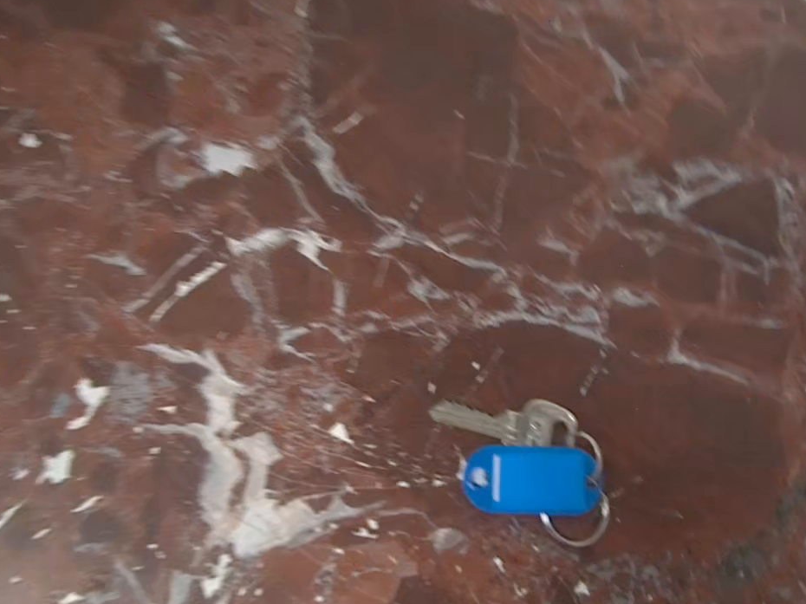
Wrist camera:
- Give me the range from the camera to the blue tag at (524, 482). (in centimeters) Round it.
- Estimated at 20 cm.
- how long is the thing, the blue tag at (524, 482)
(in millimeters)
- around 46 mm
